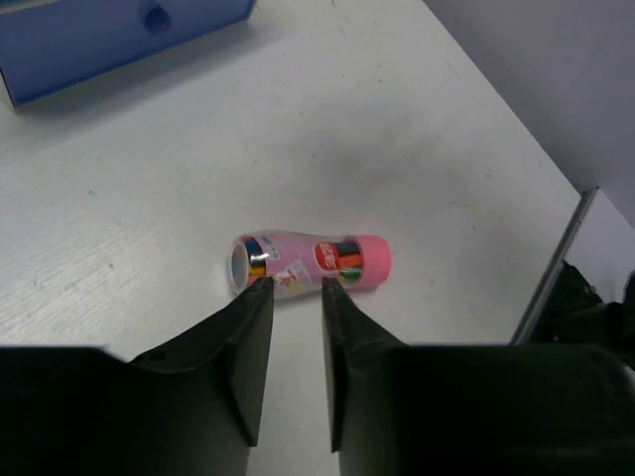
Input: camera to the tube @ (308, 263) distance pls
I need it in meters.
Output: roughly 0.276 m
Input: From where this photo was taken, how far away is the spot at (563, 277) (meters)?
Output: roughly 0.460 m
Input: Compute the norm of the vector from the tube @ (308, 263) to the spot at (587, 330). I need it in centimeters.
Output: roughly 30.7 cm
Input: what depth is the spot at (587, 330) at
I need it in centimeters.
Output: roughly 38.3 cm
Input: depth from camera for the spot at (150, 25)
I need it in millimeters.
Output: roughly 289 mm
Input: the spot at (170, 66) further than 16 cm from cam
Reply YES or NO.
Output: YES
